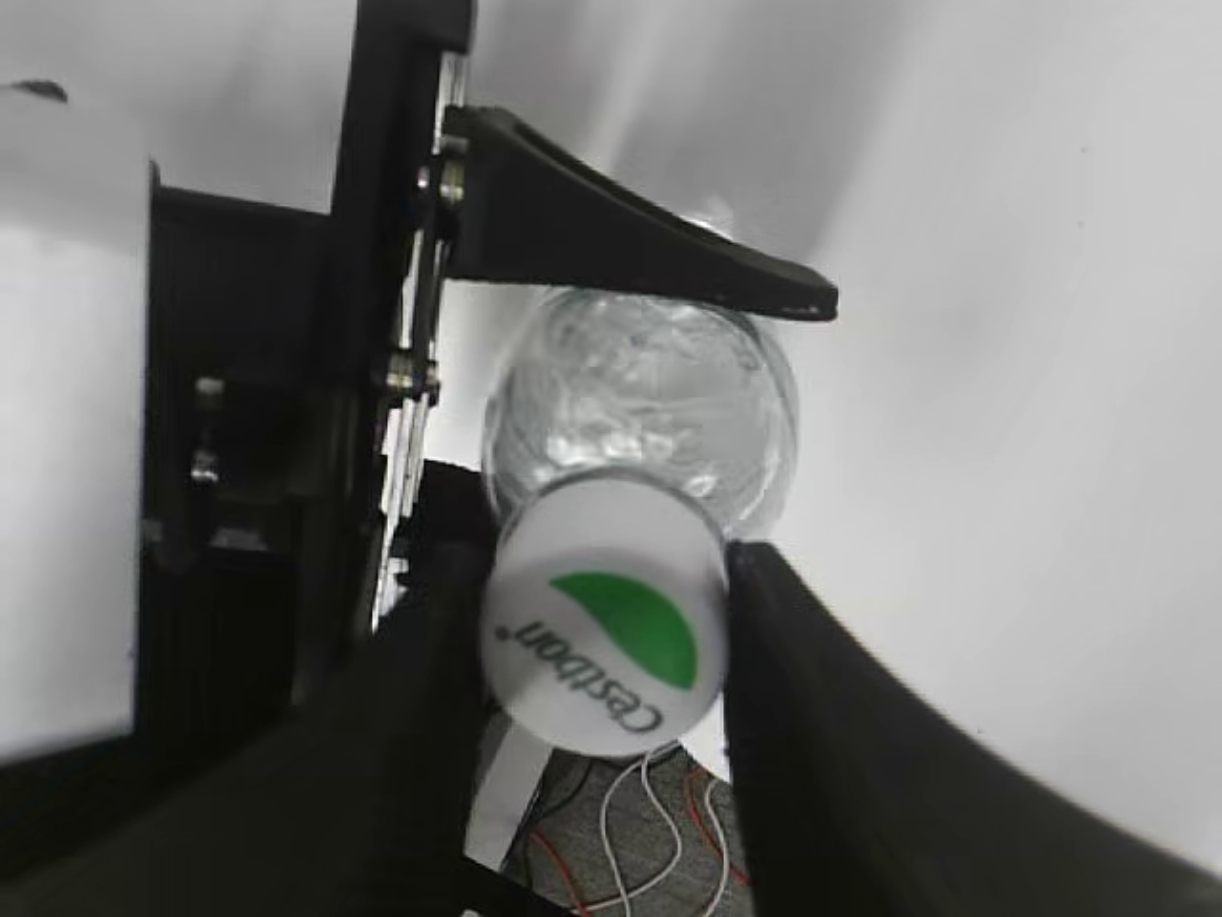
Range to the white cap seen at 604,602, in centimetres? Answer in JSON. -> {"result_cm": 10.6}
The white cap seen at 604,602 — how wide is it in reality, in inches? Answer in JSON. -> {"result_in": 1.1}
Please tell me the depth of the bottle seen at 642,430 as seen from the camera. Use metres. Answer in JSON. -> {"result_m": 0.160}
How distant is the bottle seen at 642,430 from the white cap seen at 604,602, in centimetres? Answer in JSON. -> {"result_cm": 5.8}
